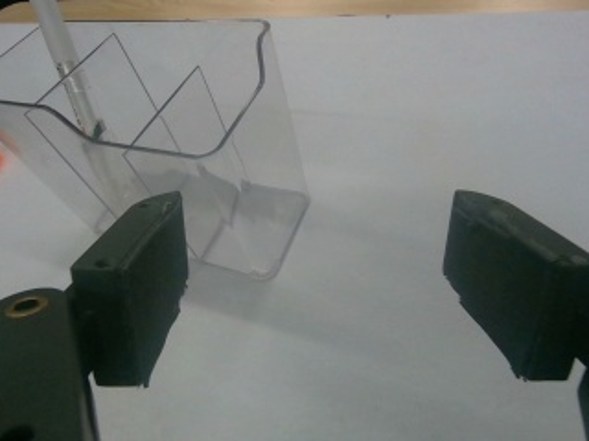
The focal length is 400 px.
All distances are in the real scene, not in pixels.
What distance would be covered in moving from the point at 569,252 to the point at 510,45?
0.876 feet

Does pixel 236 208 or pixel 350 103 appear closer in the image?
pixel 236 208

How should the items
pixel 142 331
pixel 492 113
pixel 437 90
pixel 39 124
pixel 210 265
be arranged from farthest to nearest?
pixel 437 90 → pixel 492 113 → pixel 210 265 → pixel 39 124 → pixel 142 331

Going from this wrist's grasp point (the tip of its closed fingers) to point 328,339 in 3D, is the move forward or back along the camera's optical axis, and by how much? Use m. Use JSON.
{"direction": "forward", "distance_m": 0.064}

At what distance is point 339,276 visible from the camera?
0.19 metres

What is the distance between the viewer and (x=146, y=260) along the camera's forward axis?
7.6 centimetres

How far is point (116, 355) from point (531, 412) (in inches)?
5.78

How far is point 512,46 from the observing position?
0.28m

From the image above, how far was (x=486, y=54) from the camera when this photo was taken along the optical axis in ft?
0.92

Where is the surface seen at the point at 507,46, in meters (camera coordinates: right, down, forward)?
(0.149, -0.122, 0.280)

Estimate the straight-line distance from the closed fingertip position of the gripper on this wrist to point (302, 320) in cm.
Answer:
8.2

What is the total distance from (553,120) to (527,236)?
19.8 cm

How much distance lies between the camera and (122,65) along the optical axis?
0.628 ft

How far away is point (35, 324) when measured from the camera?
62 mm

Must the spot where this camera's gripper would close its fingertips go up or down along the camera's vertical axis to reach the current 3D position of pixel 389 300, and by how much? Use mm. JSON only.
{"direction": "down", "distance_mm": 30}

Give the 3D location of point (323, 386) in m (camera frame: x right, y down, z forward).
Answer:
(0.012, 0.069, 0.164)

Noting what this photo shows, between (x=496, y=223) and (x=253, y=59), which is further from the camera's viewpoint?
(x=253, y=59)

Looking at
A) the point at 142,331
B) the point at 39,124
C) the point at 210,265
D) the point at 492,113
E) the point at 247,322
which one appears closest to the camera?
the point at 142,331

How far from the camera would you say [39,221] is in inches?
10.22

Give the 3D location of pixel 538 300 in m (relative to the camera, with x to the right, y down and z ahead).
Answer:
(0.043, 0.014, 0.072)

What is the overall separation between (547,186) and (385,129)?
9.5cm

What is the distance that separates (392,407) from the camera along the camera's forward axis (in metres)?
0.15

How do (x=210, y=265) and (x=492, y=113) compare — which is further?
(x=492, y=113)

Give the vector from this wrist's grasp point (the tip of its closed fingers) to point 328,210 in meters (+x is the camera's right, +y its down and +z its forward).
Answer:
(0.012, -0.012, 0.108)

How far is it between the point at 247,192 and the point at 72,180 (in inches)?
3.64

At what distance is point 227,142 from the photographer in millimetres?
136

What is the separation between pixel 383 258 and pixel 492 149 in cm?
9.4
